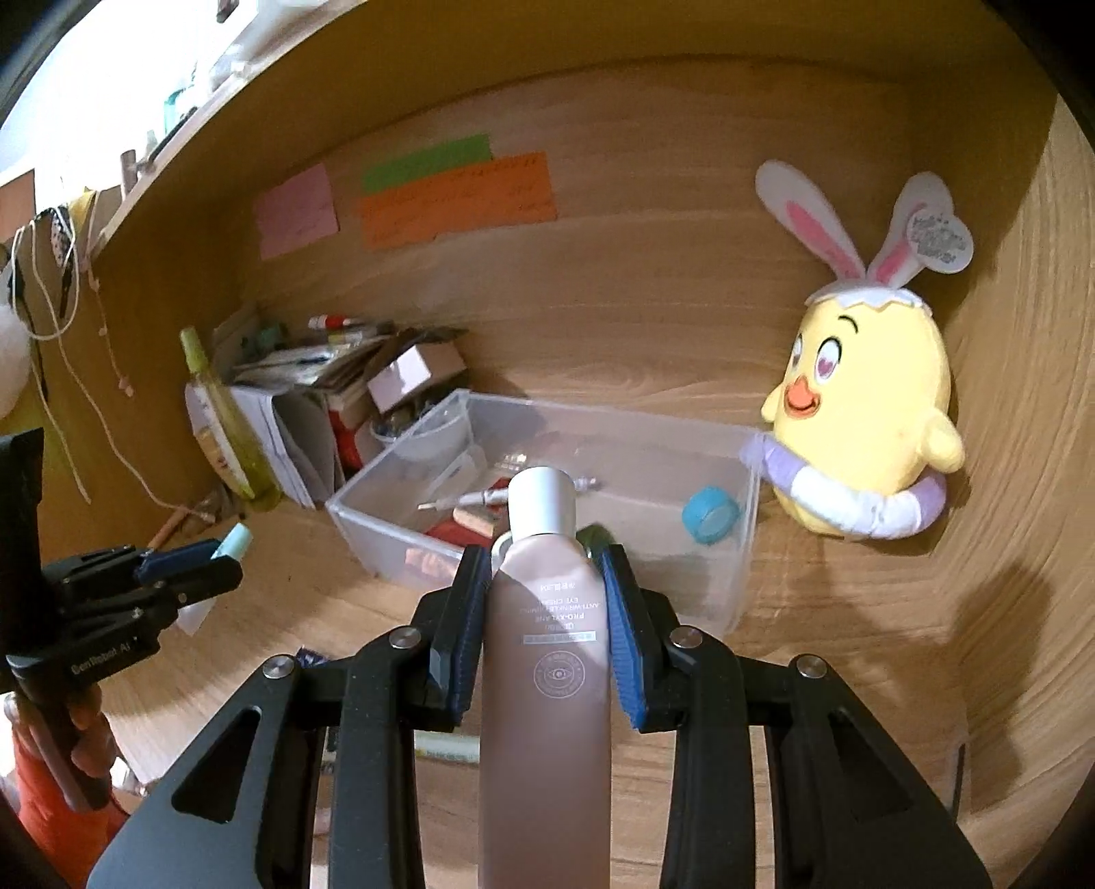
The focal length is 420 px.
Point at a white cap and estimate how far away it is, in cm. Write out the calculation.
Position in the image: (541, 492)
Edges: (508, 506), (574, 500)
Span in pixels = √((574 - 508)² + (506 - 500)²) = 66 px
Actual span ≈ 2.0 cm
Depth = focal length · actual span / span in pixels = 420 · 2.0 / 66 = 12.7 cm
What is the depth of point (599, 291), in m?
0.350
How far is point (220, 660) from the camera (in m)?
0.240
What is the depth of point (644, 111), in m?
0.243
